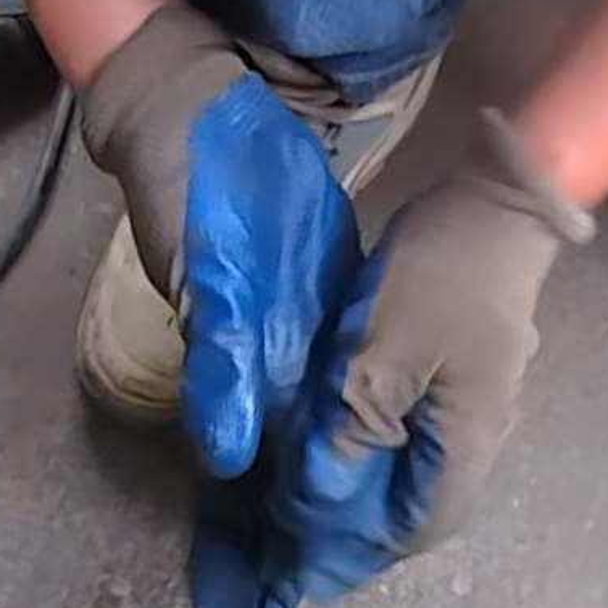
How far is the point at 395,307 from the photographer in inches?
12.74

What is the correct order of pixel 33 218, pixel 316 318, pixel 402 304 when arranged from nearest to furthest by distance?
pixel 402 304
pixel 316 318
pixel 33 218

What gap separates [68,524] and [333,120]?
23.0 cm

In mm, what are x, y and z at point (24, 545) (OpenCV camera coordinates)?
(-133, 115, 480)

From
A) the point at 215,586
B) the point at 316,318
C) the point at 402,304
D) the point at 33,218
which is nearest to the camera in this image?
the point at 402,304

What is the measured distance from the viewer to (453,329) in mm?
324

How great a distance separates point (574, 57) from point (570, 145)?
0.096ft

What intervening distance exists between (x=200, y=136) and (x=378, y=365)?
0.306 ft

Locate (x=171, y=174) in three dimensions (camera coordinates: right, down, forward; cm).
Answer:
(-4.2, -4.1, 31.6)

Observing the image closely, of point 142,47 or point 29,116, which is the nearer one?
point 142,47

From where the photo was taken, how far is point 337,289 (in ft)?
1.201

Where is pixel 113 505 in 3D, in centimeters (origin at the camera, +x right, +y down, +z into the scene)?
(-9.2, 9.7, 48.5)

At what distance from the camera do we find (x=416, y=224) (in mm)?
331

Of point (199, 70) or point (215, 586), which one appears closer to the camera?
point (199, 70)

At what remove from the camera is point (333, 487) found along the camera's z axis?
33.2 cm

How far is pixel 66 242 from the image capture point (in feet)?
1.812

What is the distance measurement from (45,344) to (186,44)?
0.763ft

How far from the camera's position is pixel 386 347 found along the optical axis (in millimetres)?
323

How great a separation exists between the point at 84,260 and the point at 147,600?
0.185 meters

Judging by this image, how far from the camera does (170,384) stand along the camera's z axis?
0.474 m

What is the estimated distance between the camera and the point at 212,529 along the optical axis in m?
0.480

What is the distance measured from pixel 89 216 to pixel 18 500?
6.31 inches

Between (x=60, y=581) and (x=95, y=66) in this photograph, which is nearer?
(x=95, y=66)
